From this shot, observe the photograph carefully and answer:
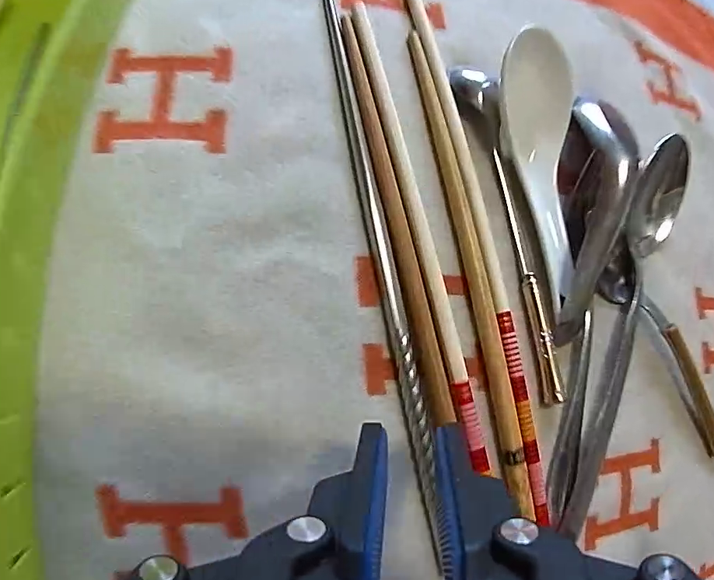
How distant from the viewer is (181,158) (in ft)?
0.483

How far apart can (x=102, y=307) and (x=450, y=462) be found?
0.110 meters

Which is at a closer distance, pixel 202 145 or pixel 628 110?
pixel 202 145

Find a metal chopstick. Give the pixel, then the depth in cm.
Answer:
[373, 227], 15.9 cm

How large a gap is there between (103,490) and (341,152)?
0.446 ft

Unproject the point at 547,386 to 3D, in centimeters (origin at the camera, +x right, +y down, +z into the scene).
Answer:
(7.0, 3.5, 16.4)

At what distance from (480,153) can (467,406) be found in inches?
3.79

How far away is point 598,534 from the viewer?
0.533 ft

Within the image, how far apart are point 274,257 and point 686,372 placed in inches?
7.27

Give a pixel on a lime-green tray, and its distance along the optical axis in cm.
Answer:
[49, 110], 10.5 cm

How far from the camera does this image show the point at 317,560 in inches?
2.89

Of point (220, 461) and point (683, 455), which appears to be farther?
point (683, 455)

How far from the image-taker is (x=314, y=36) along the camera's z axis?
6.60 inches

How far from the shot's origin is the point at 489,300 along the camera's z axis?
16.2 centimetres

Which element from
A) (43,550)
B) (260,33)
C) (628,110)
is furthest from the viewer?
(628,110)

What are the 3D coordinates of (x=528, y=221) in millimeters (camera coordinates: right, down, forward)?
(66, -27, 176)

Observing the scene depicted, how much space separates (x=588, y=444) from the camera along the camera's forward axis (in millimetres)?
166

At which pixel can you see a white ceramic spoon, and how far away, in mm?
(533, 103), 168 mm

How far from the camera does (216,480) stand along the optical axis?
133 mm

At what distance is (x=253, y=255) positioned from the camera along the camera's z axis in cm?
14.8
